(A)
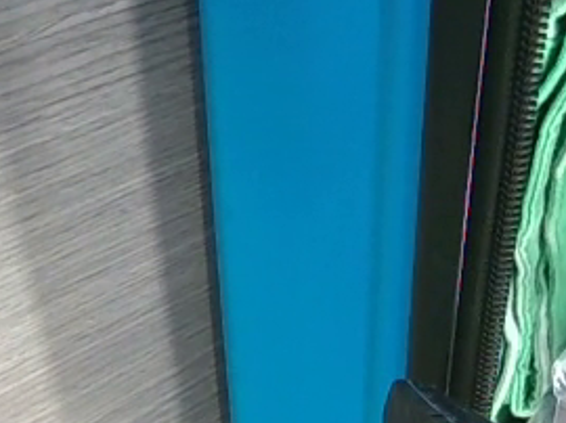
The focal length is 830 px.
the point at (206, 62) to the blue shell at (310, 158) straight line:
5.2 cm
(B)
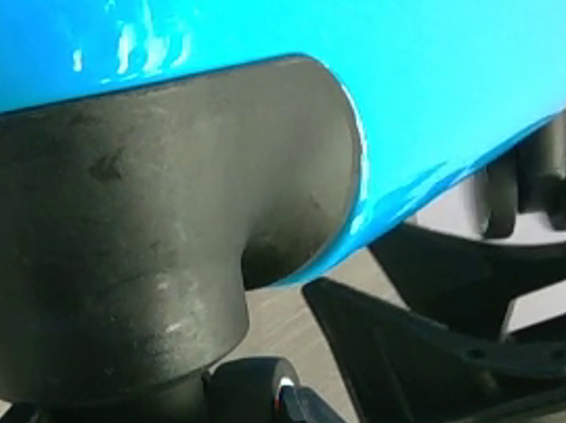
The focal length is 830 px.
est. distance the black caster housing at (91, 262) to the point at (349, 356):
28.4 cm
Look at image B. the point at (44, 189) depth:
10.4 cm
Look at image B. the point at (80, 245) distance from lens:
10.7 cm
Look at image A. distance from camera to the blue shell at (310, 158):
20.7 cm
